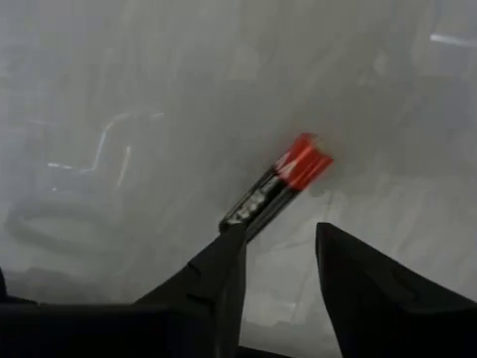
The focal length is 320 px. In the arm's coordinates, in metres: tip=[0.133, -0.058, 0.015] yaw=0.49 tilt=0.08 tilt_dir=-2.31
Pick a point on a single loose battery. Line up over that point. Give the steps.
Single loose battery: at (275, 187)
Spot straight below the gripper: (278, 223)
Gap right in the image: about -0.002 m
Gap up in the image: about 0.016 m
Image right, in the arm's axes = (cos(yaw), sin(yaw)) = (cos(0.49), sin(0.49)) = (0.882, 0.471)
Image up, in the arm's axes = (-sin(yaw), cos(yaw)) = (-0.471, 0.882)
Move = gap right * image right + gap up * image up = -0.002 * (0.882, 0.471) + 0.016 * (-0.471, 0.882) = (-0.009, 0.013) m
Target = tip + move = (0.133, -0.058) + (-0.009, 0.013) = (0.124, -0.045) m
Distance to move = sqrt((-0.009)^2 + 0.013^2) = 0.016 m
Lined up before the move (within 0.02 m)? 0.016 < 0.02, so yes
